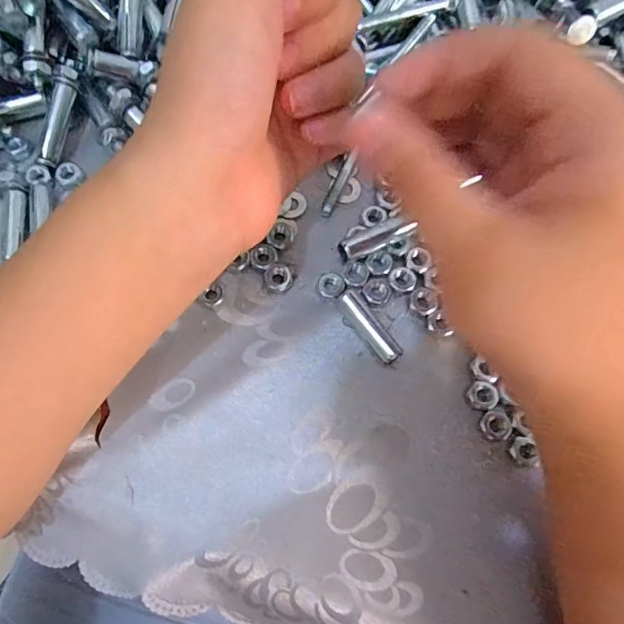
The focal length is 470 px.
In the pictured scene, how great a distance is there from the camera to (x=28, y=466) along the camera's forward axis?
0.522 feet

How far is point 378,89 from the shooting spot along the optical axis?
0.515 feet

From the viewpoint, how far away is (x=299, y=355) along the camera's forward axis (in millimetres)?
226

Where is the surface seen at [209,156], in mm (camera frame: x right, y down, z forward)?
(-32, -46, 144)

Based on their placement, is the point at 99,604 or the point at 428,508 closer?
the point at 428,508

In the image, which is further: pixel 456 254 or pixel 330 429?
pixel 330 429

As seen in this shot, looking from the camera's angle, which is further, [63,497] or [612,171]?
[63,497]

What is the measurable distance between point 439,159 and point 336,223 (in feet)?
0.333

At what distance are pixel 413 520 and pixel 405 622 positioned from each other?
0.042 meters

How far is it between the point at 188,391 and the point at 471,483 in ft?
0.442

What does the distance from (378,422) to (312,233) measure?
10.2 cm

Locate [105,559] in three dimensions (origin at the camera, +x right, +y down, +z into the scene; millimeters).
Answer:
(-95, 114, 190)

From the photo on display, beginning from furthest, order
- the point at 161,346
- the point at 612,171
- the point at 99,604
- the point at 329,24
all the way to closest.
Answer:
1. the point at 99,604
2. the point at 161,346
3. the point at 329,24
4. the point at 612,171

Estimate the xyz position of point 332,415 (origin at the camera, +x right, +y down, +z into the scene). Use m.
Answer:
(0.008, 0.049, 0.216)

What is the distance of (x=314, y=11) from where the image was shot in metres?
0.167

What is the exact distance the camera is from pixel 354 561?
0.194 m

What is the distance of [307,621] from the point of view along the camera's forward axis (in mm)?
189

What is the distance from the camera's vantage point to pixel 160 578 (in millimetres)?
189

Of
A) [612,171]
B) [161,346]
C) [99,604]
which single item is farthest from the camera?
[99,604]

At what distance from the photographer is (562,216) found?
14.3cm

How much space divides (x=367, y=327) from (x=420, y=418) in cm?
4.8

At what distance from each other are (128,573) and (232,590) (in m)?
0.048

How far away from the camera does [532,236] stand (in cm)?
14.4
